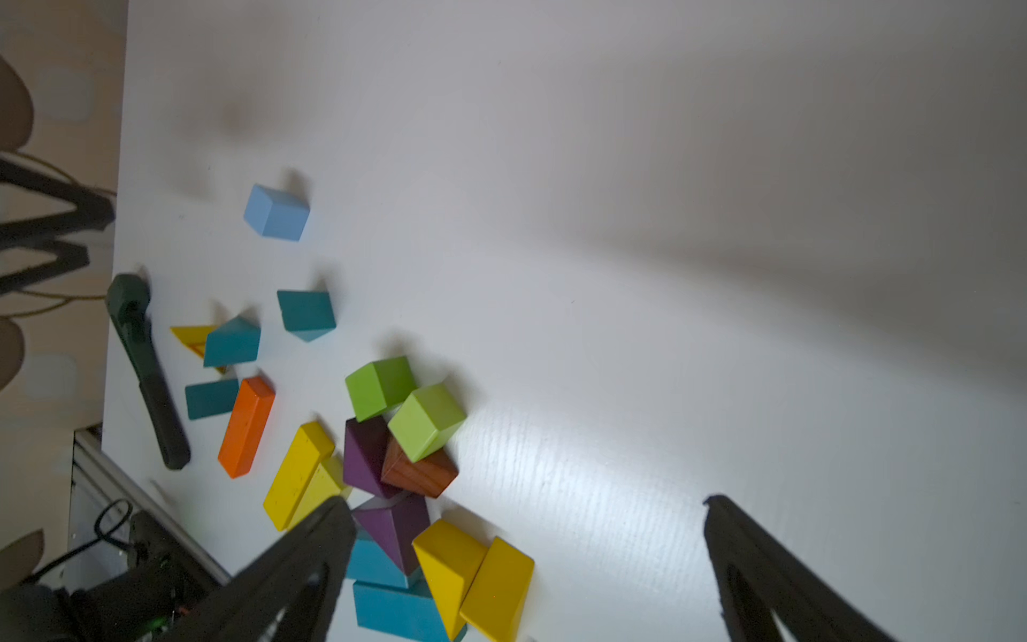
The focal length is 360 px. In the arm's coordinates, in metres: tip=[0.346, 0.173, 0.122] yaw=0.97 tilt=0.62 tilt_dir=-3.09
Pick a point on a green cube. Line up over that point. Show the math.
Green cube: pixel (429, 418)
Where the gripper would land: (601, 417)
Gap right in the picture ~ -0.096 m
Gap up in the picture ~ -0.004 m
Picture right, in the arm's axes = (cos(yaw), sin(yaw)) = (cos(0.97), sin(0.97)) = (0.565, 0.825)
Picture up, in the arm's axes = (-sin(yaw), cos(yaw)) = (-0.825, 0.565)
Move = gap right * picture right + gap up * picture up = -0.096 * (0.565, 0.825) + (-0.004) * (-0.825, 0.565) = (-0.051, -0.081) m
Target = tip + move = (0.346, 0.173) + (-0.051, -0.081) = (0.295, 0.092) m
Length of the move = sqrt((-0.051)**2 + (-0.081)**2) = 0.096 m
Lined up to begin with (within 0.02 m)? 0.096 >= 0.02, so no
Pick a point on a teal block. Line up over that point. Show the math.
Teal block: pixel (233, 342)
Where the gripper would land: (601, 417)
Gap right in the picture ~ -0.314 m
Gap up in the picture ~ 0.032 m
Picture right, in the arm's axes = (cos(yaw), sin(yaw)) = (cos(0.97), sin(0.97)) = (0.565, 0.825)
Picture up, in the arm's axes = (-sin(yaw), cos(yaw)) = (-0.825, 0.565)
Move = gap right * picture right + gap up * picture up = -0.314 * (0.565, 0.825) + 0.032 * (-0.825, 0.565) = (-0.204, -0.241) m
Target = tip + move = (0.346, 0.173) + (-0.204, -0.241) = (0.142, -0.068) m
Length of the move = sqrt((-0.204)**2 + (-0.241)**2) = 0.316 m
Lined up to begin with (within 0.02 m)? 0.316 >= 0.02, so no
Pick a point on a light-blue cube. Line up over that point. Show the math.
Light-blue cube: pixel (276, 215)
Where the gripper would land: (601, 417)
Gap right in the picture ~ -0.245 m
Gap up in the picture ~ 0.126 m
Picture right, in the arm's axes = (cos(yaw), sin(yaw)) = (cos(0.97), sin(0.97)) = (0.565, 0.825)
Picture up, in the arm's axes = (-sin(yaw), cos(yaw)) = (-0.825, 0.565)
Move = gap right * picture right + gap up * picture up = -0.245 * (0.565, 0.825) + 0.126 * (-0.825, 0.565) = (-0.242, -0.131) m
Target = tip + move = (0.346, 0.173) + (-0.242, -0.131) = (0.104, 0.042) m
Length of the move = sqrt((-0.242)**2 + (-0.131)**2) = 0.275 m
Lined up to begin with (within 0.02 m)? 0.275 >= 0.02, so no
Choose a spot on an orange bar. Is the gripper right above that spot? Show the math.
Orange bar: pixel (254, 399)
Where the gripper would land: (601, 417)
Gap right in the picture ~ -0.297 m
Gap up in the picture ~ -0.014 m (as if seen from straight overhead; perspective puts the point's pixel above the landing spot)
Picture right, in the arm's axes = (cos(yaw), sin(yaw)) = (cos(0.97), sin(0.97)) = (0.565, 0.825)
Picture up, in the arm's axes = (-sin(yaw), cos(yaw)) = (-0.825, 0.565)
Move = gap right * picture right + gap up * picture up = -0.297 * (0.565, 0.825) + (-0.014) * (-0.825, 0.565) = (-0.156, -0.253) m
Target = tip + move = (0.346, 0.173) + (-0.156, -0.253) = (0.190, -0.080) m
Length of the move = sqrt((-0.156)**2 + (-0.253)**2) = 0.297 m
Lined up (within 0.02 m)? 0.297 >= 0.02, so no
